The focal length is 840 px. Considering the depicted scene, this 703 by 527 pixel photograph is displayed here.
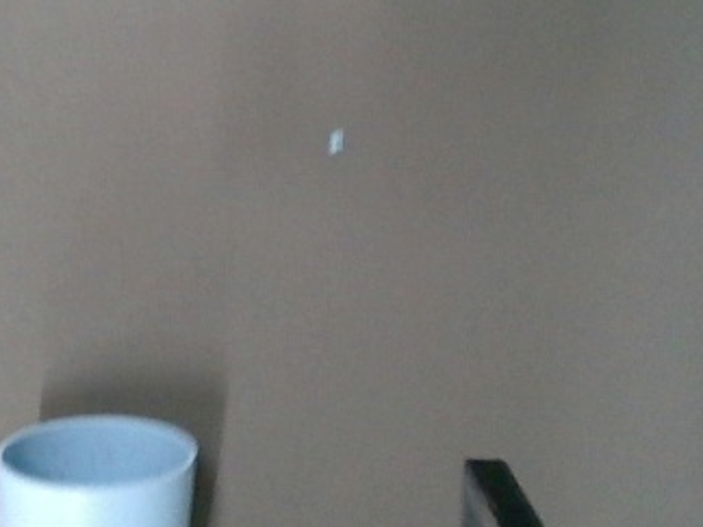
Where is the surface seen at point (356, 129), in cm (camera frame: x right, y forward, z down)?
(0.2, 39.8, -6.4)

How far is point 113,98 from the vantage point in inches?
14.57

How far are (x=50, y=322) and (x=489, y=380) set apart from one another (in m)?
0.21

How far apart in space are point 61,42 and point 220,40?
0.07m

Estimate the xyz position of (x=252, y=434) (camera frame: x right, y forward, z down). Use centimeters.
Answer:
(-4.6, 39.1, 7.8)

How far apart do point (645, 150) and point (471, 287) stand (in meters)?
0.11

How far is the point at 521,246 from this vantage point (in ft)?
1.38

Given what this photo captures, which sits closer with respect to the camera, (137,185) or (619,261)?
(137,185)

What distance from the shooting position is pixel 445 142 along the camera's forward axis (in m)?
0.41

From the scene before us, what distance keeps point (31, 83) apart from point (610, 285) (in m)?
0.29

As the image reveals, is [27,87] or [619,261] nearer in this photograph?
[27,87]

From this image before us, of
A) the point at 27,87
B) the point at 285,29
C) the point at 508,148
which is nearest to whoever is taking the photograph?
the point at 27,87

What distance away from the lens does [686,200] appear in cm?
43.8

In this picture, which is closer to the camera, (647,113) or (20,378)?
(20,378)

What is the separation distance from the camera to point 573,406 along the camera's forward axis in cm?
42.7

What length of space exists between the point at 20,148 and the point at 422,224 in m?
0.19

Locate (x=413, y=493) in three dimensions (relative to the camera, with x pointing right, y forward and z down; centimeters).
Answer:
(2.8, 41.0, 10.7)

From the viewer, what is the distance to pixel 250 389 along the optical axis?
390mm

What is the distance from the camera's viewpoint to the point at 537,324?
42.2 cm

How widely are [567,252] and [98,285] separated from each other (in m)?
0.23

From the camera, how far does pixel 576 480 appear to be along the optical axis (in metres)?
0.43

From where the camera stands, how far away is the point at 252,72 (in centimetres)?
38.5

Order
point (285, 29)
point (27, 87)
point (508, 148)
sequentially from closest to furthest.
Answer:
point (27, 87), point (285, 29), point (508, 148)
